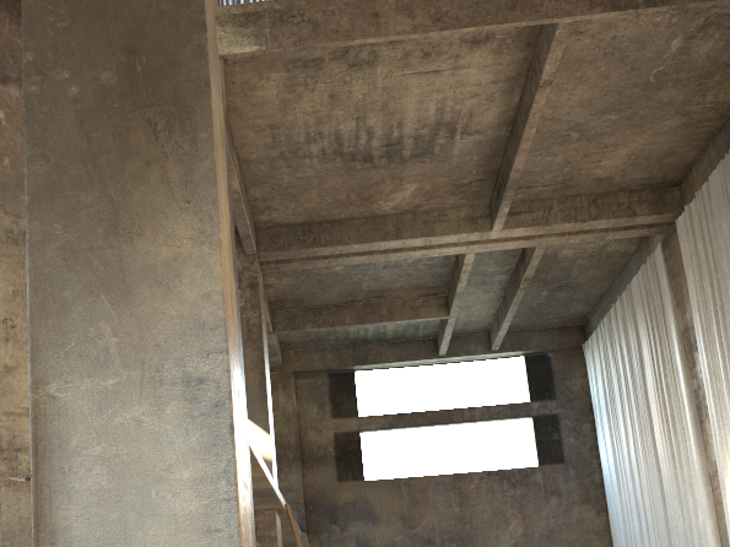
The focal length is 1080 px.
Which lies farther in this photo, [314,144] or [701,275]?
[701,275]

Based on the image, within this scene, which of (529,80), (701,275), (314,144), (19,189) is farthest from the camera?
(701,275)

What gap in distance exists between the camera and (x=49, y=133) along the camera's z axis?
6.14 meters

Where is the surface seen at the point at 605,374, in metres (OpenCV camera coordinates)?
(5.95, 2.55, 27.32)

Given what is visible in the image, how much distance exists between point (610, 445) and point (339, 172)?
39.7ft

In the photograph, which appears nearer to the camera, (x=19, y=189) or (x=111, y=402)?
(x=111, y=402)

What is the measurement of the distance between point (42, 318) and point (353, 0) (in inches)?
373

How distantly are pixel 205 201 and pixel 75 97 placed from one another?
3.33ft

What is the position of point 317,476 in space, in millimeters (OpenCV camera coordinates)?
(-1286, 5516, 28983)

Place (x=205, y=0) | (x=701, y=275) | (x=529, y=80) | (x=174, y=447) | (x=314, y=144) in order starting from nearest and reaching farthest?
(x=174, y=447), (x=205, y=0), (x=529, y=80), (x=314, y=144), (x=701, y=275)

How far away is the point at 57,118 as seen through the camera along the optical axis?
20.3 ft

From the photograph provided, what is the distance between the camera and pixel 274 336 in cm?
2652

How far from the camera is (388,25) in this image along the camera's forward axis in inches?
560

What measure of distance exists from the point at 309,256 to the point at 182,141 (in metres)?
15.6

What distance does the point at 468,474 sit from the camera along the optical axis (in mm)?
29026

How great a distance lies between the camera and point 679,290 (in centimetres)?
2186

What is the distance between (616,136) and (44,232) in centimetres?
1458

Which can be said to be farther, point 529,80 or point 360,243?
point 360,243

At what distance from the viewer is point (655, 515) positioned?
2372cm

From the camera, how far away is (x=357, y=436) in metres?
29.4

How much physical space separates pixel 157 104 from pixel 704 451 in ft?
56.0

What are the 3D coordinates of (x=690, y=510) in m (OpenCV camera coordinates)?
(6.32, 4.64, 21.27)

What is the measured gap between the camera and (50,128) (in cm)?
616
